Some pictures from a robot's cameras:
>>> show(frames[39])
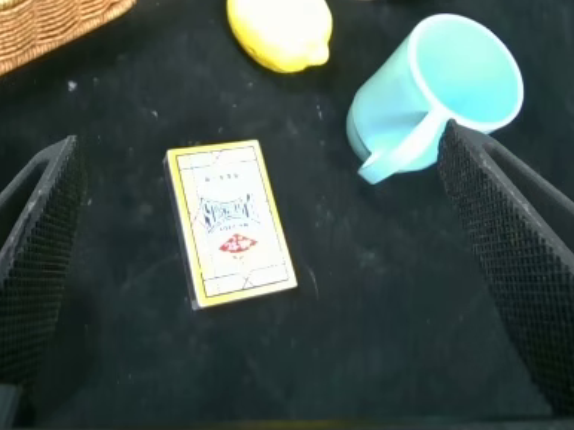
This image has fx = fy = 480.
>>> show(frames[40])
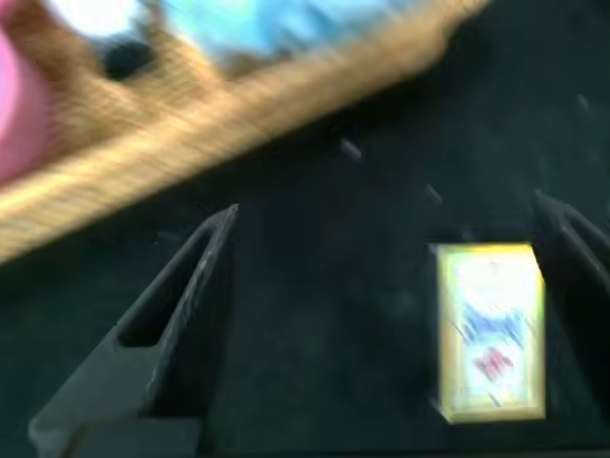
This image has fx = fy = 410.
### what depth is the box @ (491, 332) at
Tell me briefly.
Its depth is about 23.8 centimeters.

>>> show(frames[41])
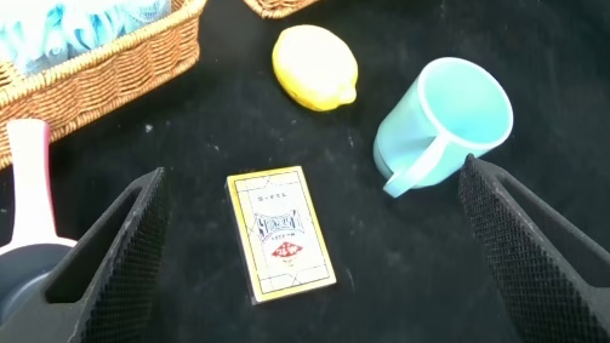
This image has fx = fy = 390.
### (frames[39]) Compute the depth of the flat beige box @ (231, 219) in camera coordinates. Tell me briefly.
29.2 centimeters or so.

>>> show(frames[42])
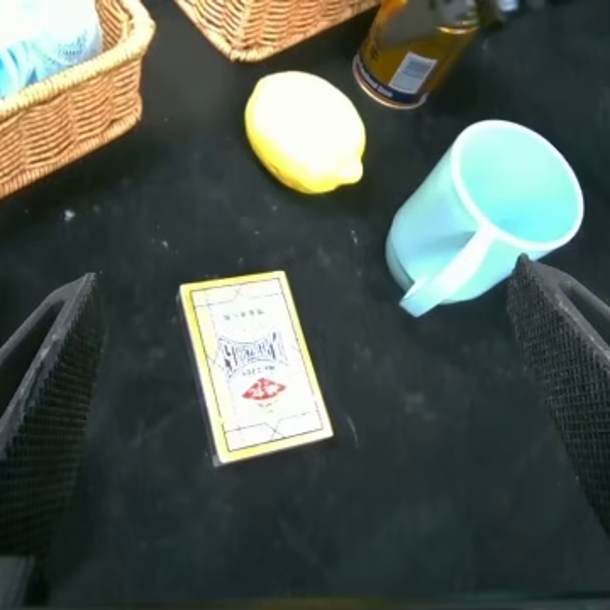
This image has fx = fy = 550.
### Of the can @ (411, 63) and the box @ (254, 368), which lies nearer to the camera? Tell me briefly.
The box, by the look of it.

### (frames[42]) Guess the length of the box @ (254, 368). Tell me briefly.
9.7 centimeters.

